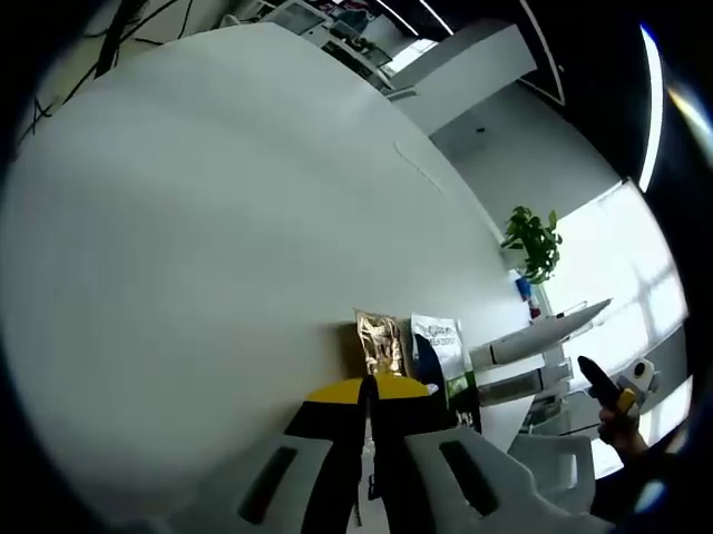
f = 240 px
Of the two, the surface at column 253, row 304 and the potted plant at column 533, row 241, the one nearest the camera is the surface at column 253, row 304.
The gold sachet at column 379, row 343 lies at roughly 14.8 cm from the camera.
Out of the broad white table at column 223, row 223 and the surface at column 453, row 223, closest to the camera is the broad white table at column 223, row 223.
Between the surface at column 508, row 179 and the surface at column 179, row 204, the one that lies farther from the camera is the surface at column 508, row 179.
